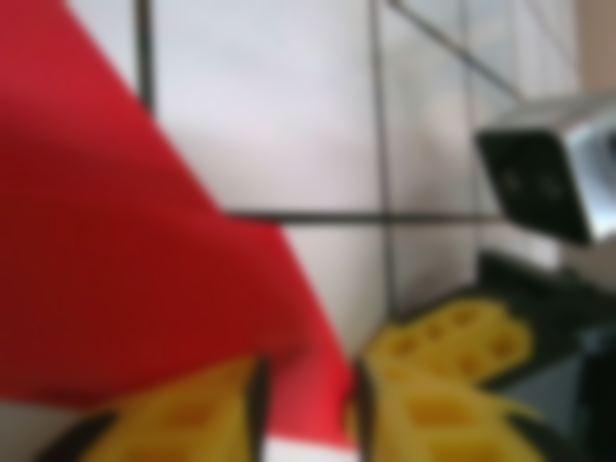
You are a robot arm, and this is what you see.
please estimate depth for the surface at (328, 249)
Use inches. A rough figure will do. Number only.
5
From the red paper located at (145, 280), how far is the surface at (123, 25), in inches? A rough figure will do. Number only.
2
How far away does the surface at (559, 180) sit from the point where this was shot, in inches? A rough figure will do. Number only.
4
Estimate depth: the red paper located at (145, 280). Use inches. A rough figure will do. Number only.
3
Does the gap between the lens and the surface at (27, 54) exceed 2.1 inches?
yes
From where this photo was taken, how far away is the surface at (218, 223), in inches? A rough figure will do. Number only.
4
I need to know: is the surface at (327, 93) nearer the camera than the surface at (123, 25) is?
no
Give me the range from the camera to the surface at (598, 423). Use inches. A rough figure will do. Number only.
5
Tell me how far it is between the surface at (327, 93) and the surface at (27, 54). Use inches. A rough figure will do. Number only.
4
